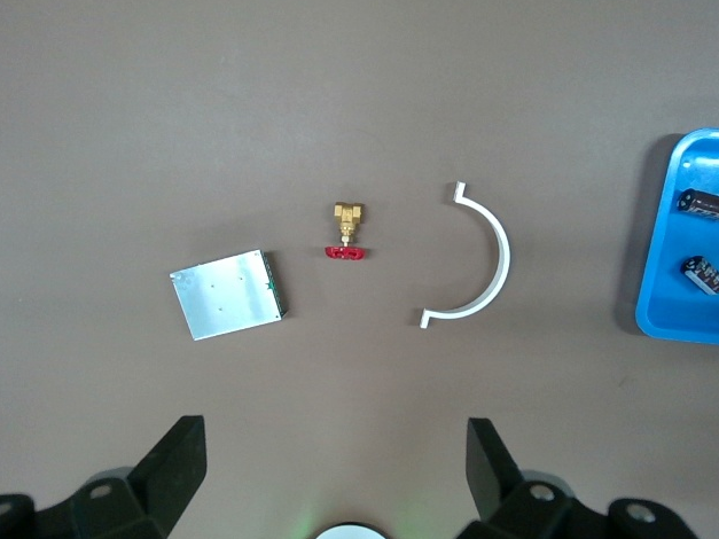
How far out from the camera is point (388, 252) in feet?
1.989

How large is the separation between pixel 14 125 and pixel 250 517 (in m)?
0.671

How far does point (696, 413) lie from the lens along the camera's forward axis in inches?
24.43

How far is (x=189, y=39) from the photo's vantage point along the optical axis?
1.872 ft

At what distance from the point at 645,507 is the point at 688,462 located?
0.723m

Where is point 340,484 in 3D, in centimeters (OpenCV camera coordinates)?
(-3.0, 33.3, 68.2)

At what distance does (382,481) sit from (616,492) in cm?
35.1

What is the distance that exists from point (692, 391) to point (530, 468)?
25.1 cm

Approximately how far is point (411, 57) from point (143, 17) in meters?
0.345

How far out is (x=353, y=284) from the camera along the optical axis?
24.36 inches

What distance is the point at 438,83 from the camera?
559mm

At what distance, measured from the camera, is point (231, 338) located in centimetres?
64.8

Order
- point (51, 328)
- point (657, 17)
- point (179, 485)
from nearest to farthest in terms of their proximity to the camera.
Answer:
point (179, 485) → point (657, 17) → point (51, 328)

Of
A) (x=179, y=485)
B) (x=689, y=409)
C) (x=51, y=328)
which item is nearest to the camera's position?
(x=179, y=485)

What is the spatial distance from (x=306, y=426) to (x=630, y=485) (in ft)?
1.612

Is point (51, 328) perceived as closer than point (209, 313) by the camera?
No

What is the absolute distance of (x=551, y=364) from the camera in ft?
2.037

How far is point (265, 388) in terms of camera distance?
25.95 inches

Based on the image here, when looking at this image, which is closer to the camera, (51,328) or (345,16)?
(345,16)

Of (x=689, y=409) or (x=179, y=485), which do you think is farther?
(x=689, y=409)

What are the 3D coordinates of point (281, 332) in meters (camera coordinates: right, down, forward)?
(-0.112, 0.090, 0.640)

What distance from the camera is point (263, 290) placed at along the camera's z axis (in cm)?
59.1

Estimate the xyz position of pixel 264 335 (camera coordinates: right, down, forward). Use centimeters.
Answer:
(-13.7, 9.5, 64.3)
